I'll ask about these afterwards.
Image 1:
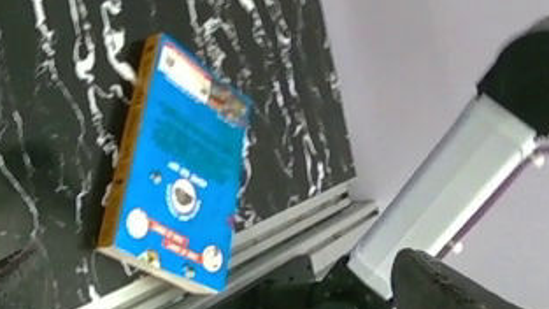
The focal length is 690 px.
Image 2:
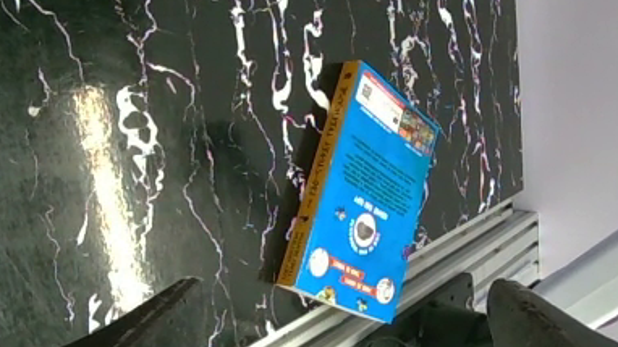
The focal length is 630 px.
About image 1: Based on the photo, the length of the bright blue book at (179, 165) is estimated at 201 millimeters.
